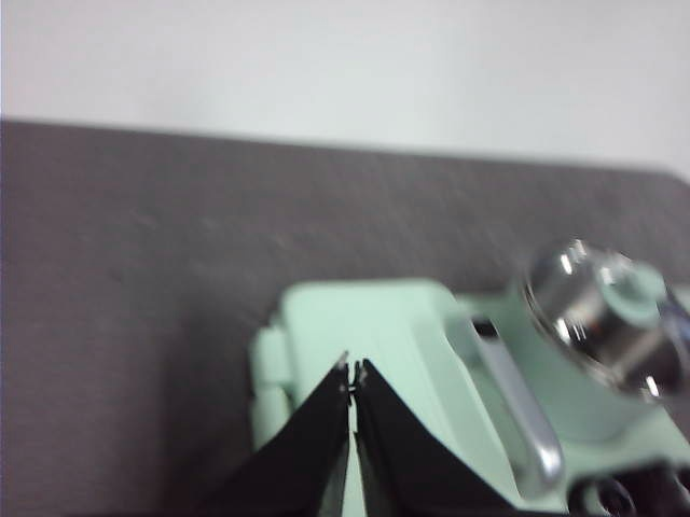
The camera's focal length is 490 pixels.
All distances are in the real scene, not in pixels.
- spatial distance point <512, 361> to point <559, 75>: 60.2 cm
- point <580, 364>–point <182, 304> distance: 35.3 cm
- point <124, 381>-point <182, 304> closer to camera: point <124, 381>
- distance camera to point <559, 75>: 78.7 cm
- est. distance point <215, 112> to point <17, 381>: 42.7 cm
